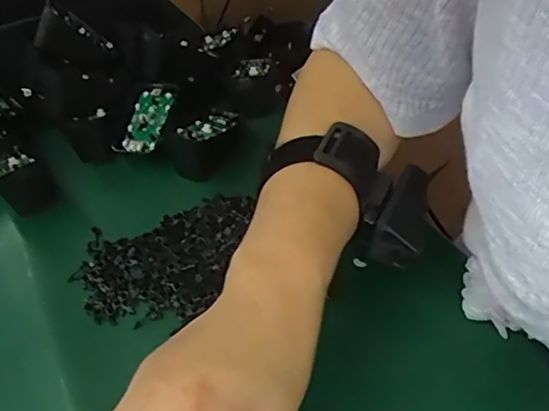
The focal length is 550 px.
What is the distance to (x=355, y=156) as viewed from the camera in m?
0.307

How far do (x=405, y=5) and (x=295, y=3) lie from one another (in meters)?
0.768

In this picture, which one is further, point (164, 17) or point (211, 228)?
point (164, 17)

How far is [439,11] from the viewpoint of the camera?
261mm

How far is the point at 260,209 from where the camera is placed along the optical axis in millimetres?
307

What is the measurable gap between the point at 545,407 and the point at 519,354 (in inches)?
1.12

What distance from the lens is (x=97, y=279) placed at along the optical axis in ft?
1.196

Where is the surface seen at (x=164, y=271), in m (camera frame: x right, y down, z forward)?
(-0.072, 0.044, 0.363)

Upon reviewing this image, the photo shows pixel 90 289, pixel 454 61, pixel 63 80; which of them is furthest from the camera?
pixel 63 80

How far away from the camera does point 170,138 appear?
42.5 centimetres

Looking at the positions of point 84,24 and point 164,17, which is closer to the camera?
point 84,24

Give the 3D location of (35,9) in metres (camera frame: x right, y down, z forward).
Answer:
(-0.281, -0.231, 0.647)

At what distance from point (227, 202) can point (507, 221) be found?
237 mm

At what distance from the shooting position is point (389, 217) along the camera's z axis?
30.4 centimetres

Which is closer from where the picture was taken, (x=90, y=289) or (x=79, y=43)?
(x=90, y=289)

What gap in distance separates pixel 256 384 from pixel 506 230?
11.4cm

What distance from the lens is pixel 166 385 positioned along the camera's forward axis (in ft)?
0.725

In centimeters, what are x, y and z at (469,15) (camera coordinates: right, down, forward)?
(9.3, -9.1, 26.2)

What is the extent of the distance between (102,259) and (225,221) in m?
0.087

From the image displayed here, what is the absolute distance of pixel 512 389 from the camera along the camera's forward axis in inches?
11.52

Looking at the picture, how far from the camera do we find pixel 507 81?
18.8 centimetres

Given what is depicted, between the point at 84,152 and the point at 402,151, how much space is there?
10.13 inches

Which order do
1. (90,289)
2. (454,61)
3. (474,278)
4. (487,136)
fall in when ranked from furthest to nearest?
(90,289) → (474,278) → (454,61) → (487,136)
